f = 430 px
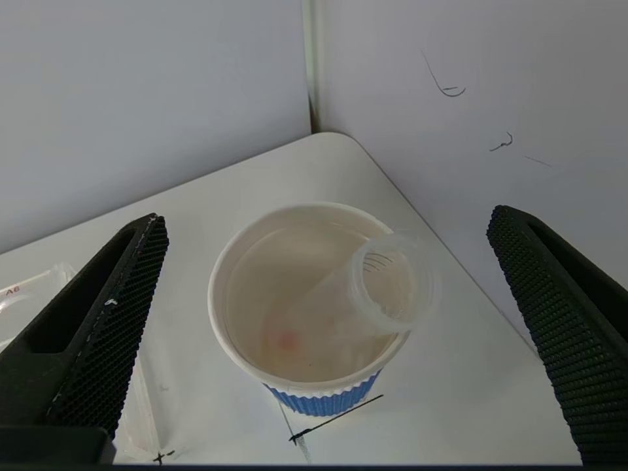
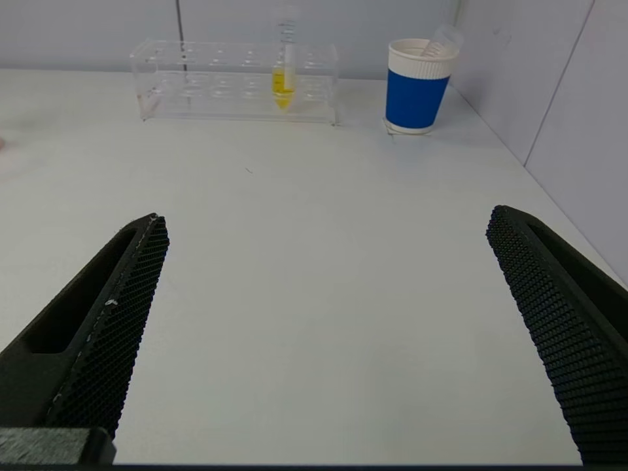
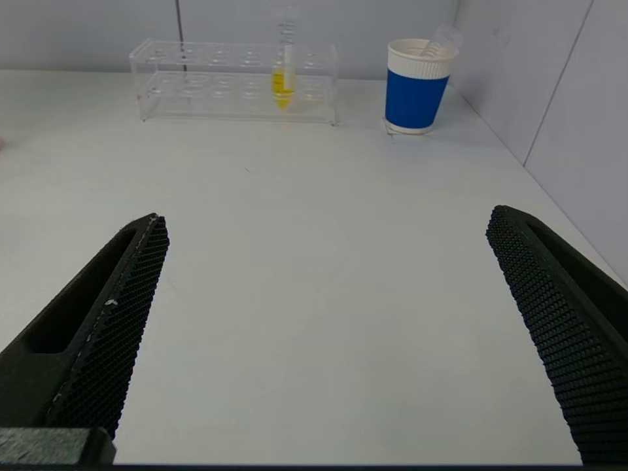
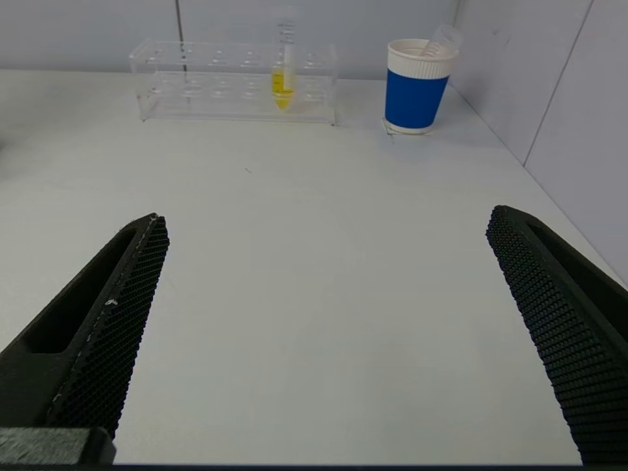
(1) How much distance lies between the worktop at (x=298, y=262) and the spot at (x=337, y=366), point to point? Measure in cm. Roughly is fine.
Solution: 9 cm
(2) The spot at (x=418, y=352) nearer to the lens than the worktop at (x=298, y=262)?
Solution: yes
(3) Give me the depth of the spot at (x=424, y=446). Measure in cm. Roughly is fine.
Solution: 22 cm
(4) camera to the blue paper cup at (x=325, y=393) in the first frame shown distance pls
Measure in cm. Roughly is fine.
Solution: 15 cm
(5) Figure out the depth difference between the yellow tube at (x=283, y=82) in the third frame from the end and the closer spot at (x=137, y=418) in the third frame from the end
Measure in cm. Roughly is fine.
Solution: 28 cm
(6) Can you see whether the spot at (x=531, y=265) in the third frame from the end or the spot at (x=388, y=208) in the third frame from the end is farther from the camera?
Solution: the spot at (x=388, y=208) in the third frame from the end
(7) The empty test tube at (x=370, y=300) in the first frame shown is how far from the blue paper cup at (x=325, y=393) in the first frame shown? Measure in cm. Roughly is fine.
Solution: 4 cm
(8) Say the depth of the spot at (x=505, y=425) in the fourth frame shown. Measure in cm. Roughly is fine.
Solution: 23 cm
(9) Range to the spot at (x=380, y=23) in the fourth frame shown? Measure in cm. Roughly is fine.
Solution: 64 cm
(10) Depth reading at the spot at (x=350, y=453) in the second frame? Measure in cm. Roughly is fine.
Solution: 21 cm
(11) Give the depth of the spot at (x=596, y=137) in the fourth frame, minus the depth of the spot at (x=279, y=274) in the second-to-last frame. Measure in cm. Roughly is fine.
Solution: 5 cm
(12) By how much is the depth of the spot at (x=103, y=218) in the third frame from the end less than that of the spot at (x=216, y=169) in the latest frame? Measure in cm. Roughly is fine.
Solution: 7 cm
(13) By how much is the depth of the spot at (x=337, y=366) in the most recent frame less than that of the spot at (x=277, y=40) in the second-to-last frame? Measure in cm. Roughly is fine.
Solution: 40 cm
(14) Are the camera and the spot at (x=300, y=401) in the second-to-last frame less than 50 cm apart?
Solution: yes
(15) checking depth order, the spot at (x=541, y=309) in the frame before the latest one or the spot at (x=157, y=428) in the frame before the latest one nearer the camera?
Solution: the spot at (x=541, y=309) in the frame before the latest one
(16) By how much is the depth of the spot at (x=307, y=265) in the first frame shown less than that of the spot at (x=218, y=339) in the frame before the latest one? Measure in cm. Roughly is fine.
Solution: 8 cm
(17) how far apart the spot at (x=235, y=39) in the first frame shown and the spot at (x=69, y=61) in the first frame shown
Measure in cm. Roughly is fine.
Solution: 10 cm
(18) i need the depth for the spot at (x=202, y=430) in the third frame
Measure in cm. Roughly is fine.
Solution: 21 cm
